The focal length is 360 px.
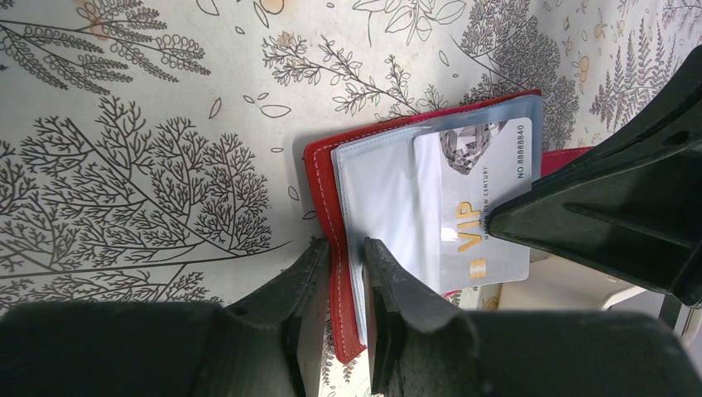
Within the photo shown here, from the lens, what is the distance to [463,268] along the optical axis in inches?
7.32

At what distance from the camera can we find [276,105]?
128mm

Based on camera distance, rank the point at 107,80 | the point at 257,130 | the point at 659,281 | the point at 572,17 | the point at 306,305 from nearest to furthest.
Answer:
1. the point at 306,305
2. the point at 107,80
3. the point at 257,130
4. the point at 659,281
5. the point at 572,17

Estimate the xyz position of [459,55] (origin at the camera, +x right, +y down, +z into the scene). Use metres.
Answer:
(0.051, -0.071, 0.171)

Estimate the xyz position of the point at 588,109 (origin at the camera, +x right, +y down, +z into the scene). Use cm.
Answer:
(16.9, -6.6, 25.2)

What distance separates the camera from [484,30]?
17.7 centimetres

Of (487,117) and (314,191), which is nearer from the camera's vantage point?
(314,191)

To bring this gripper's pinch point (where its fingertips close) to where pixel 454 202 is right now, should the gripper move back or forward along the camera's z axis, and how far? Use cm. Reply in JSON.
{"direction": "forward", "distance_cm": 2.4}

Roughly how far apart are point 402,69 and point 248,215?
0.090 meters

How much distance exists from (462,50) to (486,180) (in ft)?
0.211

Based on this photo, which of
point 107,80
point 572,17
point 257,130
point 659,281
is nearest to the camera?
point 107,80

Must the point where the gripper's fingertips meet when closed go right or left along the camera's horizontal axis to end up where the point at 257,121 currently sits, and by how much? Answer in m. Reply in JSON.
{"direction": "left", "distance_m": 0.031}

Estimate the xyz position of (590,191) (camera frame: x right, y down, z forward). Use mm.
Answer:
(104, -5, 154)

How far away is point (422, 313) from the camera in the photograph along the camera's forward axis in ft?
0.238

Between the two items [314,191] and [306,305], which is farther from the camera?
[314,191]

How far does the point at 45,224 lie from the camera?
0.325 ft

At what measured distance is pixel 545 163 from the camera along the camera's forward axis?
22.3cm

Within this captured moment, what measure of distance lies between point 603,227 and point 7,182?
0.216 m

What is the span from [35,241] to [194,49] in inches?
2.82

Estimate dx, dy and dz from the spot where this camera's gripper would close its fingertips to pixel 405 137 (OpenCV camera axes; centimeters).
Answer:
(2.5, -4.7, 0.5)

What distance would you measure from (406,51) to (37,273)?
0.497 feet

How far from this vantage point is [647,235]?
155 millimetres

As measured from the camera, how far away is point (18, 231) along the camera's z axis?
0.316 ft

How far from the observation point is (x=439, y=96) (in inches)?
6.69

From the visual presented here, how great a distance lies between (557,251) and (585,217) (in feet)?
0.065

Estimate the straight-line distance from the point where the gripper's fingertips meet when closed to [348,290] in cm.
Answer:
2.2

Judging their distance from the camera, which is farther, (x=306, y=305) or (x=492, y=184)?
(x=492, y=184)
